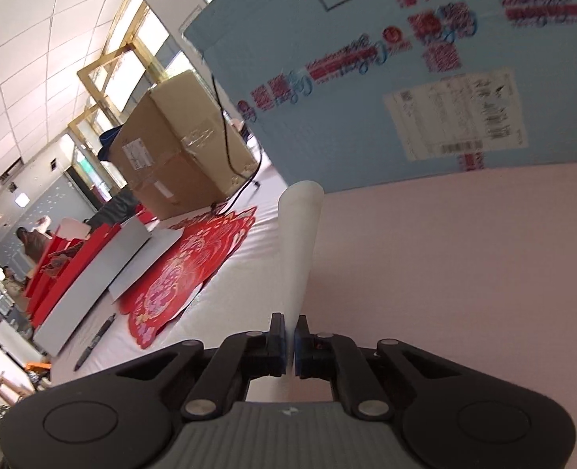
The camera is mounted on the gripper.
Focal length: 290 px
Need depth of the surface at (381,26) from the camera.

197mm

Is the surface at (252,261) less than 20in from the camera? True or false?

true

